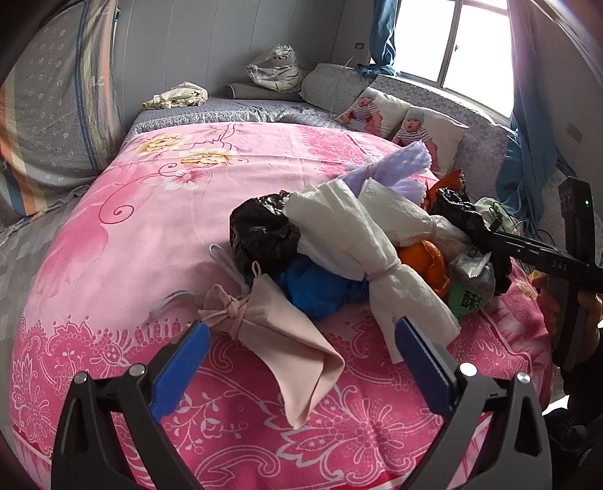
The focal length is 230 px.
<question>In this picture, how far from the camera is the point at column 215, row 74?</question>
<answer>155.8 cm</answer>
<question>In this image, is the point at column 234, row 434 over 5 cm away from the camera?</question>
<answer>yes</answer>
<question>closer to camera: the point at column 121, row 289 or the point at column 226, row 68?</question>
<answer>the point at column 121, row 289</answer>
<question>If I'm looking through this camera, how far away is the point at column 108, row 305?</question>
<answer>13.4 cm</answer>
